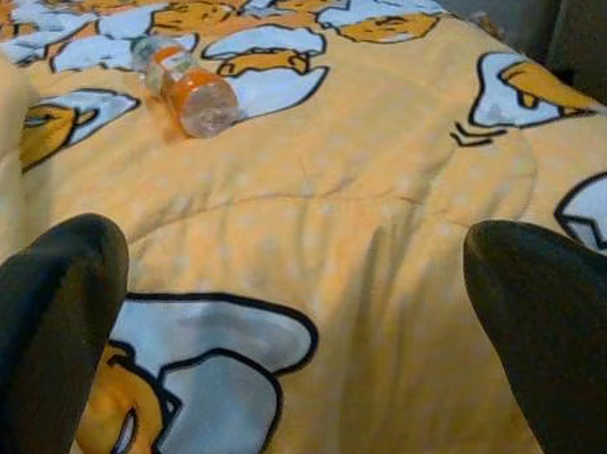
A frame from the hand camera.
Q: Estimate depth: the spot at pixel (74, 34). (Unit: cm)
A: 68.5 cm
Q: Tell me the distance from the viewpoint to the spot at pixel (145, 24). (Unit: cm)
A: 72.4 cm
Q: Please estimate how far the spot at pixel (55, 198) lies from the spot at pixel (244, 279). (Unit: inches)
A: 6.0 in
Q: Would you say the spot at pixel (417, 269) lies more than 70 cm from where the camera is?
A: no
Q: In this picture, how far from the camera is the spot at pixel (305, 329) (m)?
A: 0.350 m
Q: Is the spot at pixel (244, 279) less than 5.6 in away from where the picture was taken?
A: no
